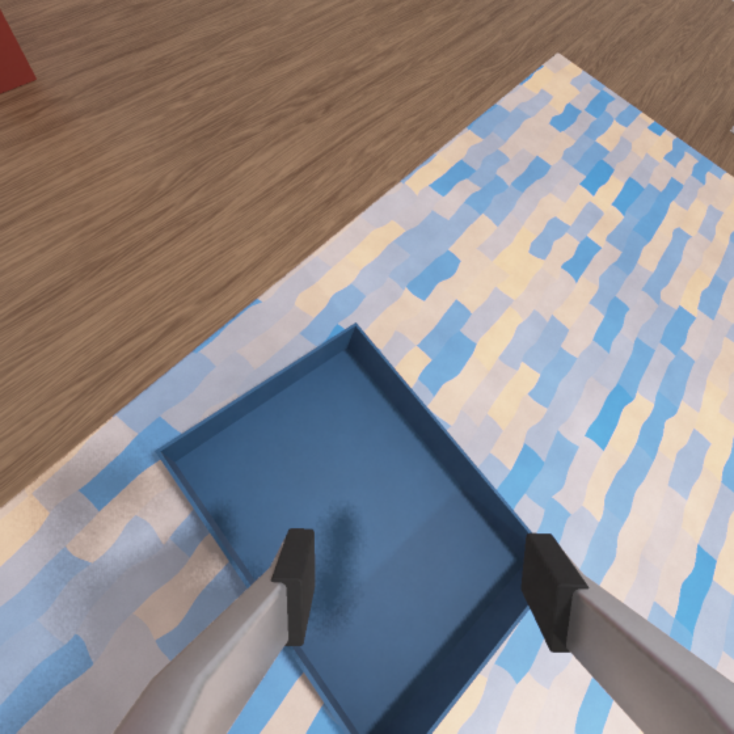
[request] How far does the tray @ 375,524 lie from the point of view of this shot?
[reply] 30.9 centimetres.
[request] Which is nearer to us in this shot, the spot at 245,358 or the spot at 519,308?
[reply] The spot at 245,358.
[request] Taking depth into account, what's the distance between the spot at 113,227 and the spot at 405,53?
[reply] 152.7 centimetres.
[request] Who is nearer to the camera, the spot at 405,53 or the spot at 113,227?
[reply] The spot at 113,227.
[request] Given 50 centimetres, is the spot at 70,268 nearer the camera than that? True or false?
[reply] False.
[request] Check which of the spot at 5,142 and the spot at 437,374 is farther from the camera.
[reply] The spot at 5,142.
